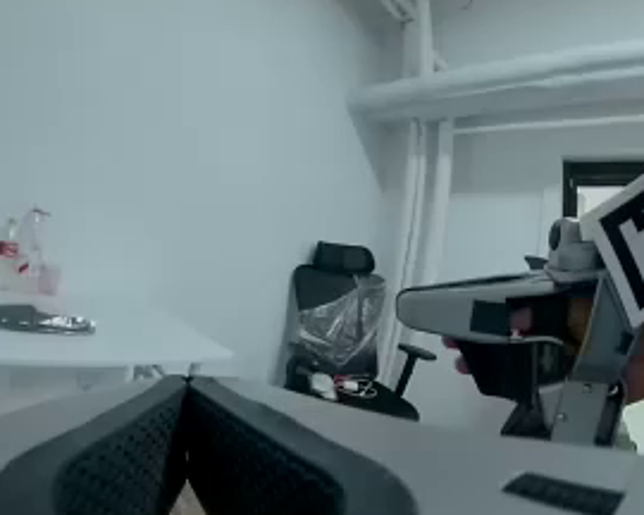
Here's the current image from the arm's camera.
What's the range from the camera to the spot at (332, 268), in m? 2.13 m
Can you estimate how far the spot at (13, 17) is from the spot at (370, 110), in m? 2.15 m
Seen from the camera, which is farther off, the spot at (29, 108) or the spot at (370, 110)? the spot at (370, 110)
